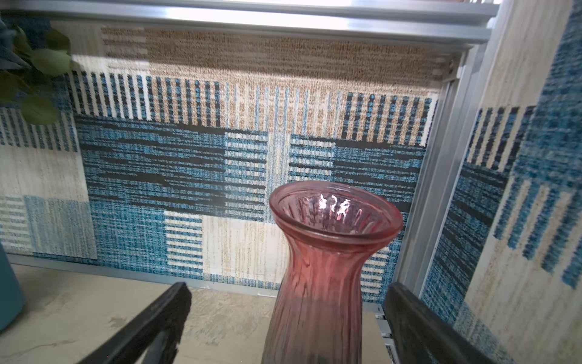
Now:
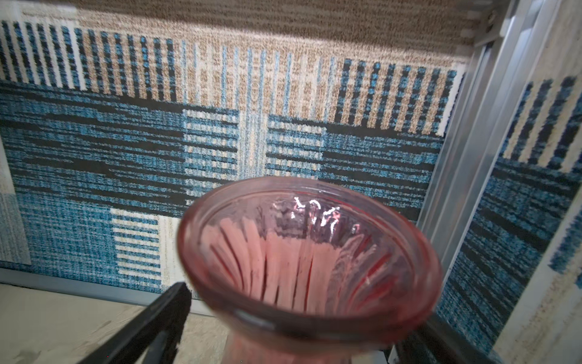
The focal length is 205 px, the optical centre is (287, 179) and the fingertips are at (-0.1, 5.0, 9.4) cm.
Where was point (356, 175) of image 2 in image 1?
[359, 178]
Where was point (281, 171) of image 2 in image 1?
[301, 177]
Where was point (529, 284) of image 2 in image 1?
[483, 250]
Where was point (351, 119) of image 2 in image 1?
[354, 135]
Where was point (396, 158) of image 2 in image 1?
[390, 164]
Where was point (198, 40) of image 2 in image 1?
[238, 82]
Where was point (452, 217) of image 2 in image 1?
[433, 208]
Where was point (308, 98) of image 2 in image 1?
[321, 121]
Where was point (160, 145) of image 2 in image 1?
[206, 160]
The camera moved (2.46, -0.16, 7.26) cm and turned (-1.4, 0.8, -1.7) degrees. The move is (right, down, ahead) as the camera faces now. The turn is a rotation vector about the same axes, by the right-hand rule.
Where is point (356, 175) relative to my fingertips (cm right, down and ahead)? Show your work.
In image 1: (359, 178)
Lens distortion: small
Corrected for the turn = (359, 178) rotated by (1.4, -0.8, 1.7) degrees = (356, 175)
Disparity in x = 356 - 356 = 0 px, too small to triangulate
Estimated depth ~ 24.7 cm
Right of the camera = (x - centre x) * depth / focal length = (356 - 287) * 24.7 / 205 = 8.3 cm
Down from the camera = (y - centre y) * depth / focal length = (175 - 179) * 24.7 / 205 = -0.5 cm
Offset = (right, down, depth) - fingertips = (8.3, -0.5, 24.7) - (-0.1, 5.0, 9.4) = (8.4, -5.5, 15.3) cm
Between the fingers? no
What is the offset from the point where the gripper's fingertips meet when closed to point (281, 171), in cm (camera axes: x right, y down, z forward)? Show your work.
In image 1: (301, 177)
Lens distortion: small
Corrected for the turn = (301, 177) rotated by (1.4, -0.8, 1.7) degrees = (298, 172)
Disparity in x = 298 - 281 = 17 px
Pixels from centre = 298 - 287 = 11 px
Depth = (focal length * move right - pixels from centre * move ahead) / disparity = (205 * 2.46 - 11 * 7.26) / 17 = (504.3 - 79.86) / 17 = 424.44 / 17 = 25.0 cm
Right of the camera = (x - centre x) * depth / focal length = (281 - 287) * 25.0 / 205 = -0.7 cm
Down from the camera = (y - centre y) * depth / focal length = (171 - 179) * 25.0 / 205 = -1.0 cm
Offset = (right, down, depth) - fingertips = (-0.7, -1.0, 25.0) - (-0.1, 5.0, 9.4) = (-0.6, -6.0, 15.6) cm
Between the fingers? no
